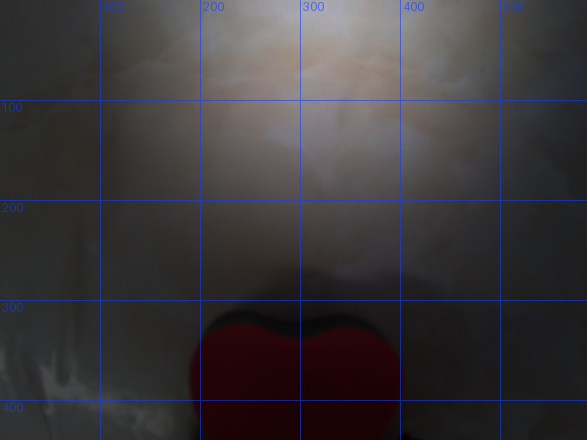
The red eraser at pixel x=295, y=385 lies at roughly 0.08 meters from the camera.
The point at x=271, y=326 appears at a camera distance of 0.09 meters.
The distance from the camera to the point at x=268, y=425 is 0.08 meters.
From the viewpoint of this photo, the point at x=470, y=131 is 0.09 meters away.
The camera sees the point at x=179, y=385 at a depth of 0.10 meters.
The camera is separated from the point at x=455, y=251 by 0.09 meters.
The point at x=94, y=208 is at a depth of 0.10 meters.
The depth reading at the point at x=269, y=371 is 0.08 meters.
